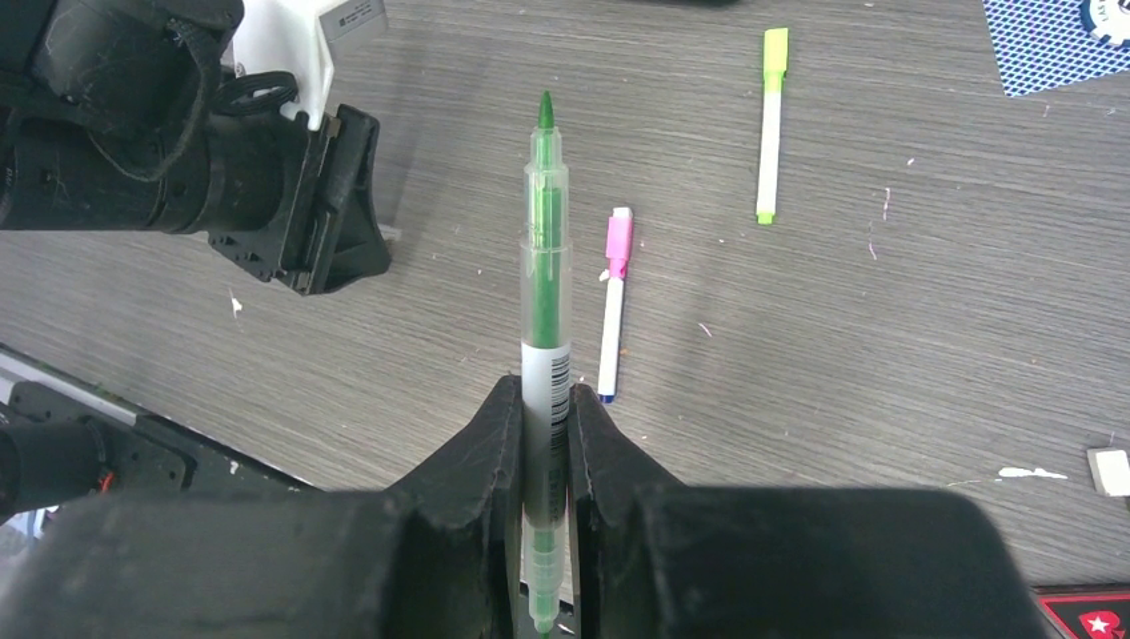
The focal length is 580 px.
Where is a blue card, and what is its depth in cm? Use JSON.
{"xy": [1049, 53], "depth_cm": 28.5}
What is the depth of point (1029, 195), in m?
0.283
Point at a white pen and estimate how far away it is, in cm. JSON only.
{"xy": [617, 249], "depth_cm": 33.0}
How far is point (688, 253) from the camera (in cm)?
33.0
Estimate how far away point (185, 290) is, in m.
0.440
